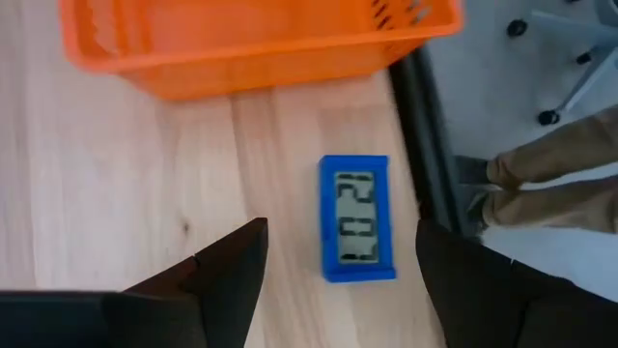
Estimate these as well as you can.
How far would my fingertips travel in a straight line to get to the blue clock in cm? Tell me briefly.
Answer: Estimated at 5.7cm.
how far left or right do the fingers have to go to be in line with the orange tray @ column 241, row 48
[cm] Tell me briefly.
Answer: My estimate is 3.8cm left.
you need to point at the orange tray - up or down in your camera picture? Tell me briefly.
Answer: Head up to aim at the orange tray.
